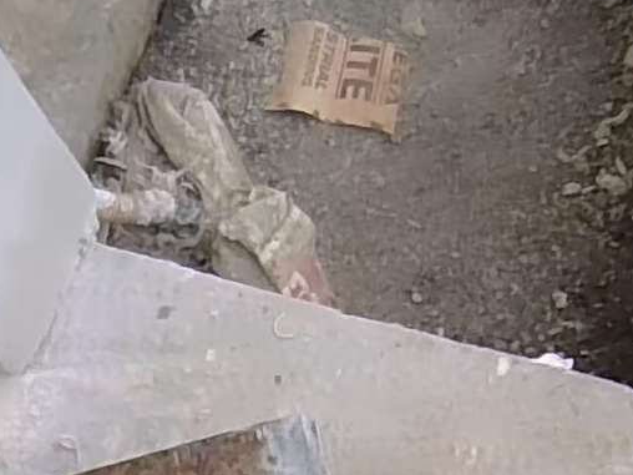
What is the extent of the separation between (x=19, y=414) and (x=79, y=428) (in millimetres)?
29

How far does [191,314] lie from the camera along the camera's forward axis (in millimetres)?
402

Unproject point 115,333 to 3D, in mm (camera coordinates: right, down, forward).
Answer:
(-96, 46, 397)

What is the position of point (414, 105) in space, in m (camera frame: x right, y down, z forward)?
(0.083, -0.112, 0.716)

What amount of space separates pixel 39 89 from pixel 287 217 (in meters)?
0.18

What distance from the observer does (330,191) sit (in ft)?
2.23

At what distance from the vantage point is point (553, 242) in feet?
2.24

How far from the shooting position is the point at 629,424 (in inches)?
15.25

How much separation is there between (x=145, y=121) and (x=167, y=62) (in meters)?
0.10

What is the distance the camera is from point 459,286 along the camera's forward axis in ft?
2.16

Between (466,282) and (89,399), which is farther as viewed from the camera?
(466,282)

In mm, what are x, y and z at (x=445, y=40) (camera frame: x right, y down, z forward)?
(115, -175, 751)

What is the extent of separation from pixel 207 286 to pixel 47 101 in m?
0.20

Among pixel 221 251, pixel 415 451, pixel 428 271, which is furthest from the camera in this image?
pixel 428 271

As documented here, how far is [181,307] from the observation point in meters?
0.40

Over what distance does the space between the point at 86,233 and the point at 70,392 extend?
78mm

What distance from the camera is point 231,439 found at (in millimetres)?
239

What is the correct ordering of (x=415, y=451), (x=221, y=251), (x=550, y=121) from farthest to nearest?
(x=550, y=121)
(x=221, y=251)
(x=415, y=451)

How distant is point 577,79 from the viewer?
75.1cm

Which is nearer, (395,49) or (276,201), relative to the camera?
(276,201)

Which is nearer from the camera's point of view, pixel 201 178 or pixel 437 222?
pixel 201 178

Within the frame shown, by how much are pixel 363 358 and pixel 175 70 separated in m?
0.39

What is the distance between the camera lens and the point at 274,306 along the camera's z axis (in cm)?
40.5
